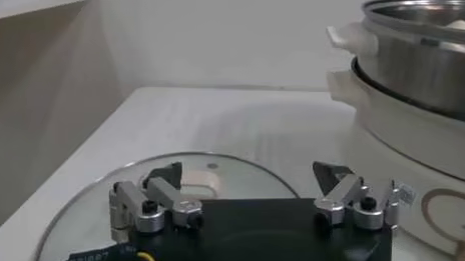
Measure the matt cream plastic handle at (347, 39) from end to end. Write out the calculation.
Real size ~ 4.6 cm
Opposite edges: (330, 39), (377, 39)
Size in the image = 377 - 330 = 47 px
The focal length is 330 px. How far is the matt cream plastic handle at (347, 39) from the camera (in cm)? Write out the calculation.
Distance = focal length * real size / size in the image = 330 * 4.6 / 47 = 32.3 cm
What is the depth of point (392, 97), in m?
0.31
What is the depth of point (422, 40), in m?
0.28
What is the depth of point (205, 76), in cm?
74.0
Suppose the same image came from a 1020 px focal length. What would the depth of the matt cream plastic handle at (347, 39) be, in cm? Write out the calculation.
Distance = focal length * real size / size in the image = 1020 * 4.6 / 47 = 99.8 cm
